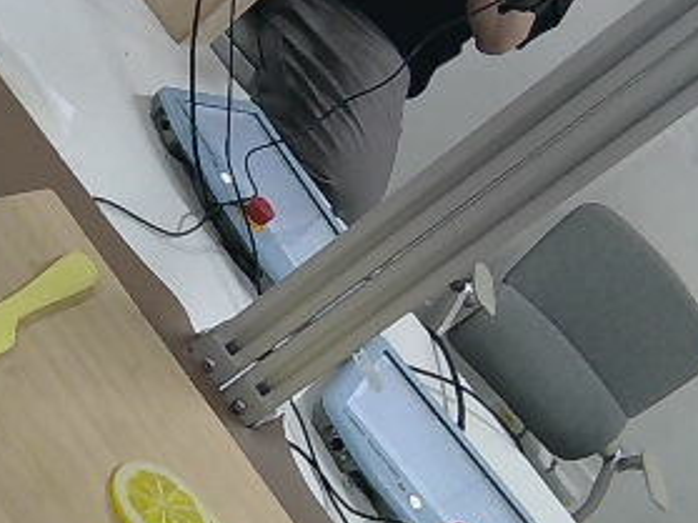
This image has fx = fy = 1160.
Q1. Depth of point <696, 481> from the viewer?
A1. 2.65 m

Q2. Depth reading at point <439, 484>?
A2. 1.12 m

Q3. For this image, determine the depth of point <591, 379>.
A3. 2.43 m

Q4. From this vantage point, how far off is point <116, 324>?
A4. 0.66 m

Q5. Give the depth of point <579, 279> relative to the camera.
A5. 2.39 m

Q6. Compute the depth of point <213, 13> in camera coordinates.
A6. 1.37 m

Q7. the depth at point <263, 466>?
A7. 0.71 m

